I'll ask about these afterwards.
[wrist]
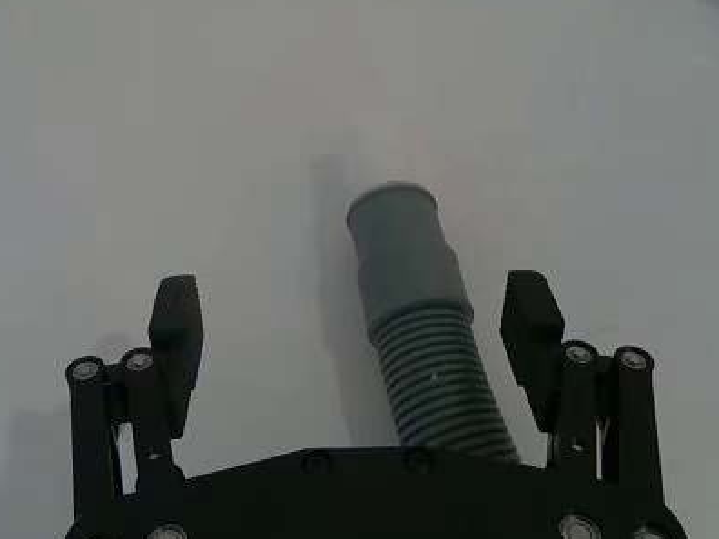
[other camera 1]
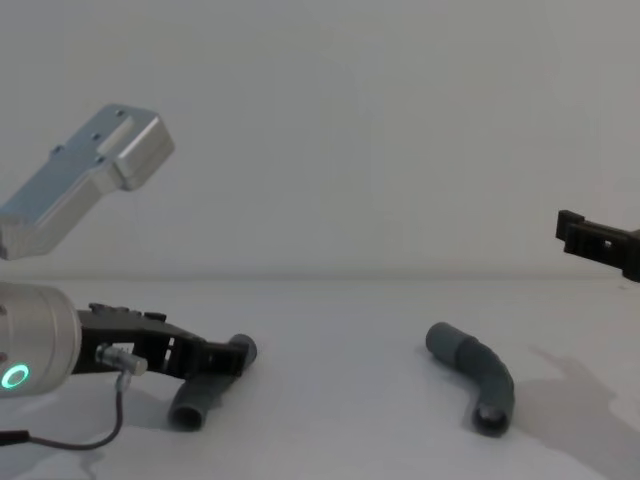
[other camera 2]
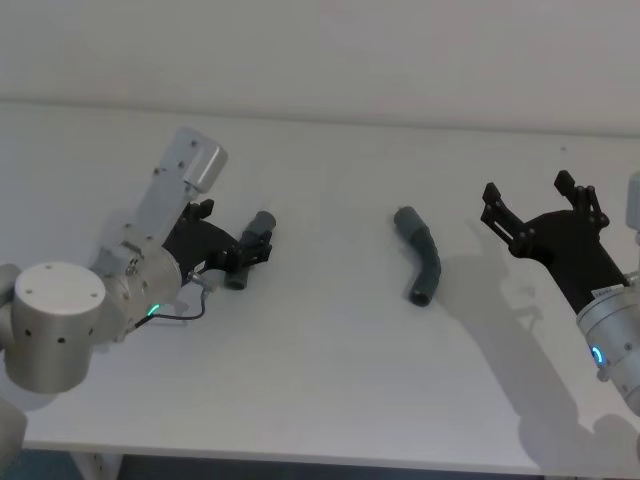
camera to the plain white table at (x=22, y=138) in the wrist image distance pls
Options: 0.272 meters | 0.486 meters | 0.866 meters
0.272 meters
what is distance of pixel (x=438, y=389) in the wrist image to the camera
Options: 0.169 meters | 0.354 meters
0.169 meters
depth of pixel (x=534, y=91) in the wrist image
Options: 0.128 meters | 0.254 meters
0.254 meters
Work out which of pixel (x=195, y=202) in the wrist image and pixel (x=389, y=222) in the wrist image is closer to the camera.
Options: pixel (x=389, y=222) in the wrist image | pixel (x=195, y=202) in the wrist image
pixel (x=389, y=222) in the wrist image
